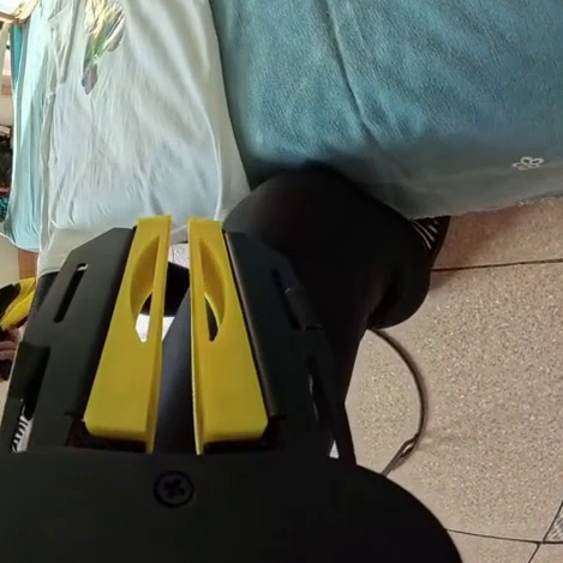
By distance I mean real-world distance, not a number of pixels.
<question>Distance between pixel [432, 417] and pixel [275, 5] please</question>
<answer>766mm.</answer>
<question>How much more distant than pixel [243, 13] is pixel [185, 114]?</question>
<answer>47mm.</answer>
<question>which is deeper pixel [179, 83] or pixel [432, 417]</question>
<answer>Pixel [432, 417].</answer>
